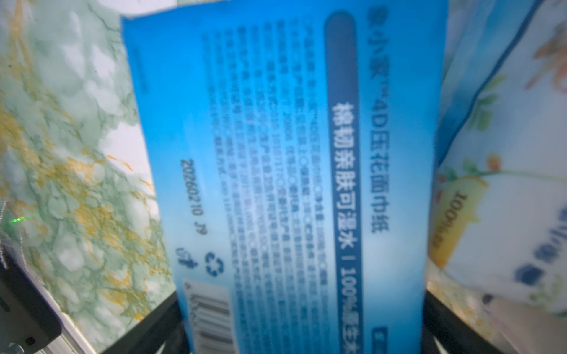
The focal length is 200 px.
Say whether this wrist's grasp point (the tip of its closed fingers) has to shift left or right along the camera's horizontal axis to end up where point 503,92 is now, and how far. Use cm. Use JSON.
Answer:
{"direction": "right", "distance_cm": 6.2}

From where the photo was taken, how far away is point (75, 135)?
0.13 metres

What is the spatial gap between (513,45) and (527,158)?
3.6 cm

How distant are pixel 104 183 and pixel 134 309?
9.2 centimetres

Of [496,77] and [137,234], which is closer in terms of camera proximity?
[496,77]

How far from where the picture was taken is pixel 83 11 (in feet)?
0.38

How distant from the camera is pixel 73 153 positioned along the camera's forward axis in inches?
5.22

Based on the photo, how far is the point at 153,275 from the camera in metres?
0.14

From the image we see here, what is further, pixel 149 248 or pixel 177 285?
pixel 149 248

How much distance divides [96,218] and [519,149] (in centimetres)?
22.2

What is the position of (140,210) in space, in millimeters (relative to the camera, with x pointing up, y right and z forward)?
(-24, -107, 136)

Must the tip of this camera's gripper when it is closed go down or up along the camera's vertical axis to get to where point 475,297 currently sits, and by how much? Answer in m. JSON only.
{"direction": "down", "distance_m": 0.025}

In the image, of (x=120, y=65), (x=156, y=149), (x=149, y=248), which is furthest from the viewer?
(x=149, y=248)

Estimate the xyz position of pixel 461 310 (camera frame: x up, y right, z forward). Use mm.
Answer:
(-84, 109, 130)

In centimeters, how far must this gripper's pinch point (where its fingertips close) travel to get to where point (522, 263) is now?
7.9

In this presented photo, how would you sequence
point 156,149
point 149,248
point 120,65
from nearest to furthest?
point 156,149
point 120,65
point 149,248

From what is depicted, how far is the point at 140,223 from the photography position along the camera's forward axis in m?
0.14

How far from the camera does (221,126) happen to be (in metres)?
0.05

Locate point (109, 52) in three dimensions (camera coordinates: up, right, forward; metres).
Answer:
(0.068, -0.112, 0.119)

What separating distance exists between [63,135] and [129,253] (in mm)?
86

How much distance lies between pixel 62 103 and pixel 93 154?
34 mm

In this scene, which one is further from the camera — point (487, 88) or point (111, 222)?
point (111, 222)

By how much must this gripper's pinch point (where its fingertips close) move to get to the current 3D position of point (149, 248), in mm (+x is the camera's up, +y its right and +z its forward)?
(0, -105, 46)

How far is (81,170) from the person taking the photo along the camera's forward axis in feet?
0.44

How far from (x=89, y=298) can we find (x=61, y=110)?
0.13 metres

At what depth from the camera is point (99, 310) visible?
6.08 inches

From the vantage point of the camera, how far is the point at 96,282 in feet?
0.49
